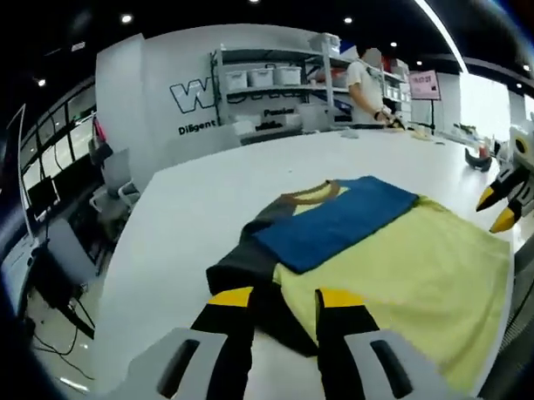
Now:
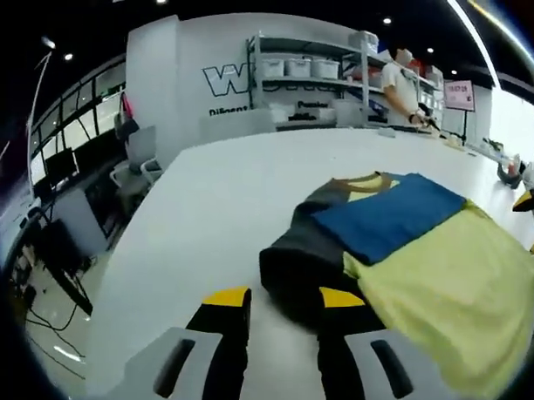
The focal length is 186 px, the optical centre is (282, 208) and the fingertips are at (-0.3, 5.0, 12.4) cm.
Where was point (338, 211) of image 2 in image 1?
[278, 227]
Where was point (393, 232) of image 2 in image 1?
[329, 240]
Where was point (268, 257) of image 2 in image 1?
[212, 274]
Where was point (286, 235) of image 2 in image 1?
[231, 254]
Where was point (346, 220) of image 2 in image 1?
[284, 234]
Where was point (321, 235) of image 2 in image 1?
[259, 251]
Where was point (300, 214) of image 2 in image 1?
[246, 234]
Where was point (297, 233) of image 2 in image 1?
[240, 251]
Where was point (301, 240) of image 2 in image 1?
[241, 257]
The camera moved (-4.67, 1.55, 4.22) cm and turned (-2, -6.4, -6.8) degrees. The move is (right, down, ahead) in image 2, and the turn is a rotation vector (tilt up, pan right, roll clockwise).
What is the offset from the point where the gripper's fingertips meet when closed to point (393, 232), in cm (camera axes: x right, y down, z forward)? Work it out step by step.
Match in image 1: (329, 240)
Lens distortion: too large to triangulate
Depth ≈ 19.1 cm
Right of the camera ≈ 13.2 cm
Down from the camera ≈ 2.8 cm
Offset = (right, down, depth) - fingertips = (13.2, 2.8, 19.1) - (-0.3, 5.0, 12.4) = (13.5, -2.2, 6.7) cm
Between the fingers? no
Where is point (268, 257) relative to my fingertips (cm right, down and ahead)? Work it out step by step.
Match in image 1: (212, 274)
Lens distortion: too large to triangulate
Depth ≈ 13.7 cm
Right of the camera = (x - centre x) · depth / focal length = (268 - 282) · 13.7 / 186 = -1.0 cm
Down from the camera = (y - centre y) · depth / focal length = (257 - 208) · 13.7 / 186 = 3.6 cm
Offset = (right, down, depth) - fingertips = (-1.0, 3.6, 13.7) - (-0.3, 5.0, 12.4) = (-0.7, -1.4, 1.3) cm
Between the fingers? maybe
